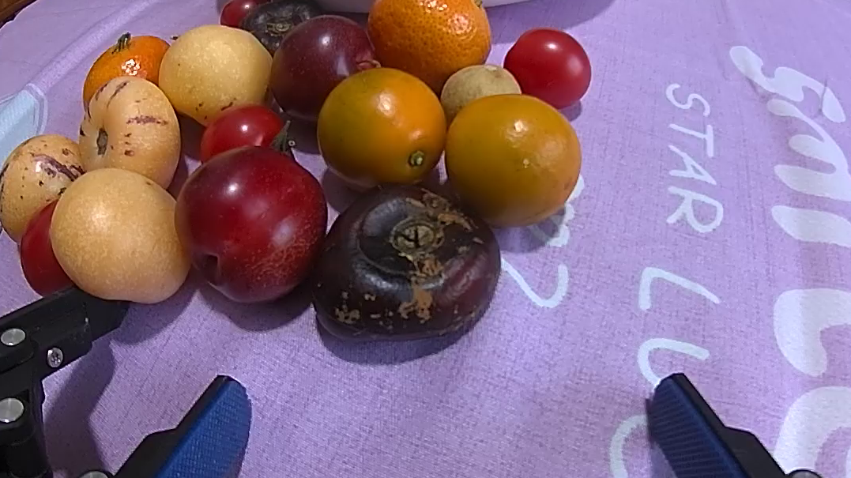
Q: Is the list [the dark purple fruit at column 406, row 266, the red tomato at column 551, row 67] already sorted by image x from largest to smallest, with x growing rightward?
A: No.
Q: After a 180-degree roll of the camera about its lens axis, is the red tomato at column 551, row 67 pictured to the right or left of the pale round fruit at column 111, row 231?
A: Left.
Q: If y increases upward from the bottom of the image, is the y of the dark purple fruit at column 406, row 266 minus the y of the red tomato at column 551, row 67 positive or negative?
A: Negative.
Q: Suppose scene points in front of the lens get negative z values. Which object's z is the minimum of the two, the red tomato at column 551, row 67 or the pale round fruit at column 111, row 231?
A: The red tomato.
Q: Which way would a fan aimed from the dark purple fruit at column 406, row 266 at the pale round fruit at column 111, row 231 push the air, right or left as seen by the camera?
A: Left.
